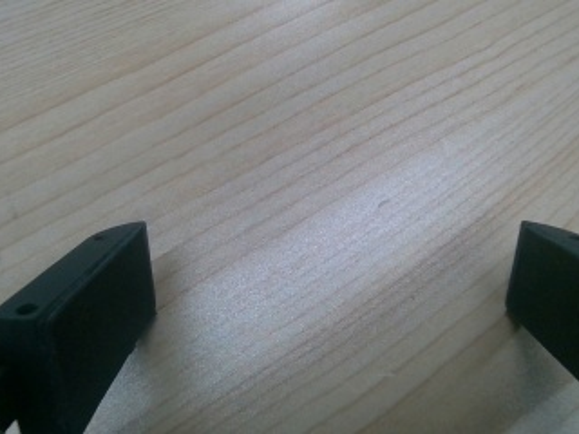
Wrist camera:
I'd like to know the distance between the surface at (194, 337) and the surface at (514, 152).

0.108 metres

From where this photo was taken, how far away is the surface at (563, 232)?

0.081 metres

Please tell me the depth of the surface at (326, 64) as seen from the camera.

0.132 metres

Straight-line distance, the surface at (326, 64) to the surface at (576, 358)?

0.106 metres

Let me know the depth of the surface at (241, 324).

0.101 metres

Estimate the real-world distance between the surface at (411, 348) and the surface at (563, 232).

0.044 metres

